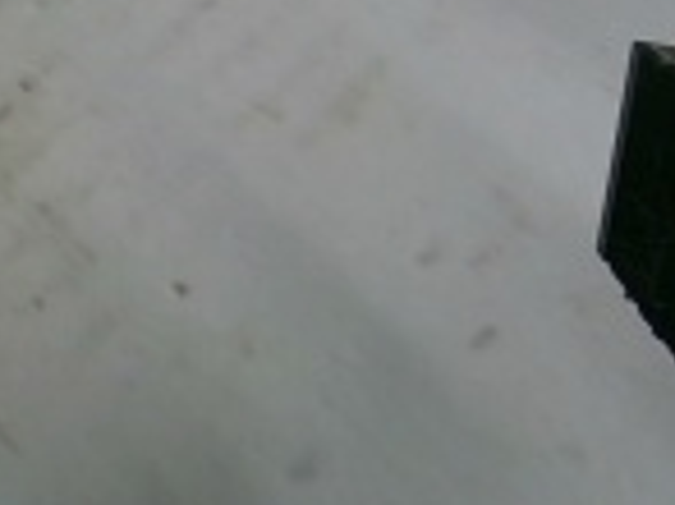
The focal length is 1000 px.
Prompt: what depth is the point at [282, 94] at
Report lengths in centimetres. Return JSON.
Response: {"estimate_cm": 17.0}

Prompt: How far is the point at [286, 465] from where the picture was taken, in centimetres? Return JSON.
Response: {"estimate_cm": 14.0}

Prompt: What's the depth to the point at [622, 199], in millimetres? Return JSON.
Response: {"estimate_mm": 118}

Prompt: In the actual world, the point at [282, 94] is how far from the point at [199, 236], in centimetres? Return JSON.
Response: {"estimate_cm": 3.1}

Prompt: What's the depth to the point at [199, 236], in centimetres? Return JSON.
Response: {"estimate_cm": 15.6}

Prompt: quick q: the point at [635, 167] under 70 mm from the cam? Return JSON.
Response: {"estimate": false}

